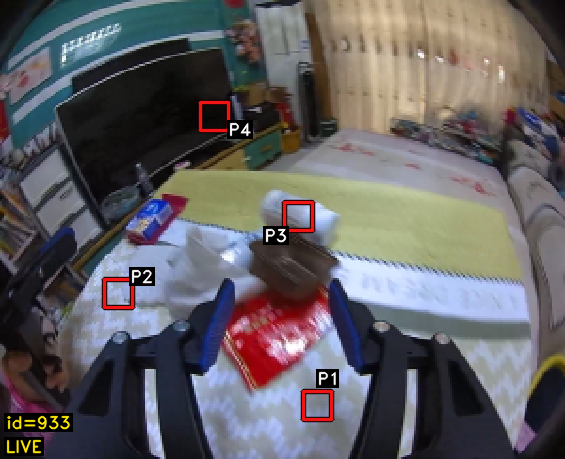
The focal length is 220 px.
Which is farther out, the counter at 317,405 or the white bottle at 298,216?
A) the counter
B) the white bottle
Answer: B
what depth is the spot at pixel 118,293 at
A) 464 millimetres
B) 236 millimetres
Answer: B
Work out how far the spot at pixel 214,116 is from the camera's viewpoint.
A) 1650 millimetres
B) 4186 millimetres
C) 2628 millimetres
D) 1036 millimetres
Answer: A
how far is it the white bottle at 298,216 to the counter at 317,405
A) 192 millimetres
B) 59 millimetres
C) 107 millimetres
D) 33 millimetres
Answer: A
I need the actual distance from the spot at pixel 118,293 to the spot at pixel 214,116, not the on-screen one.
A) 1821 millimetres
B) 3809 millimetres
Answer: A
